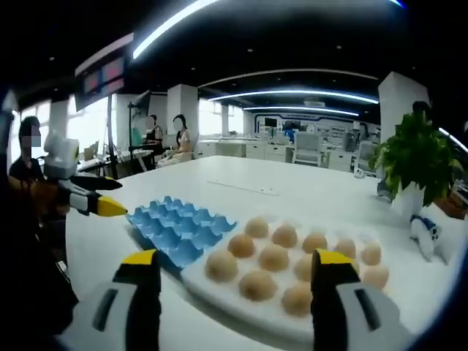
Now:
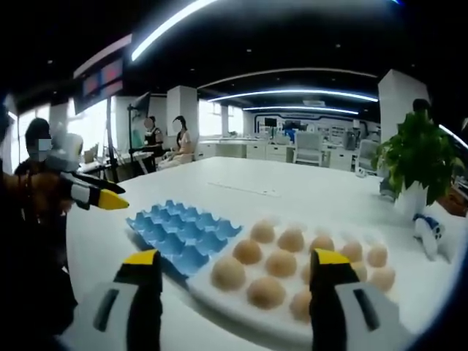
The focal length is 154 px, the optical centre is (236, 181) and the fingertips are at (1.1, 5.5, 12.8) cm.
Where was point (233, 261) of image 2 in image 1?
[227, 254]
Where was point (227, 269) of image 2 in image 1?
[221, 262]
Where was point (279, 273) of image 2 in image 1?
[272, 267]
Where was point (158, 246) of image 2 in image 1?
[155, 239]
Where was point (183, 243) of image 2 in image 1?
[179, 237]
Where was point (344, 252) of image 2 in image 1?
[338, 250]
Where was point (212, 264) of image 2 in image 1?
[206, 257]
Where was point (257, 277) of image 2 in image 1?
[249, 270]
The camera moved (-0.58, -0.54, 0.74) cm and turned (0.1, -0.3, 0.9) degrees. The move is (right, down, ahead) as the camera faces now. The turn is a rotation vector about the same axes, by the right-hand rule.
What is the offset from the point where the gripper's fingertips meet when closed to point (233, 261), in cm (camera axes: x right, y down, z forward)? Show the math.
In image 1: (227, 254)
Lens distortion: small
With the camera's turn undone = (227, 254) rotated by (-0.1, 0.3, -0.9) degrees = (229, 254)
Shift in y = 254 − 261 = -7 px, too small to triangulate
Depth ≈ 16.8 cm
Right of the camera ≈ -0.4 cm
Down from the camera ≈ 9.7 cm
Offset = (right, down, depth) − fingertips = (-0.4, 9.7, 16.8) − (1.1, 5.5, 12.8) = (-1.5, 4.2, 4.0) cm
Between the fingers? no
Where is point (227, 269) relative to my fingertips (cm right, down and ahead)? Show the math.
In image 1: (221, 262)
Lens distortion: too large to triangulate
Depth ≈ 15.3 cm
Right of the camera ≈ -0.9 cm
Down from the camera ≈ 10.0 cm
Offset = (right, down, depth) − fingertips = (-0.9, 10.0, 15.3) − (1.1, 5.5, 12.8) = (-2.0, 4.5, 2.5) cm
Between the fingers? no
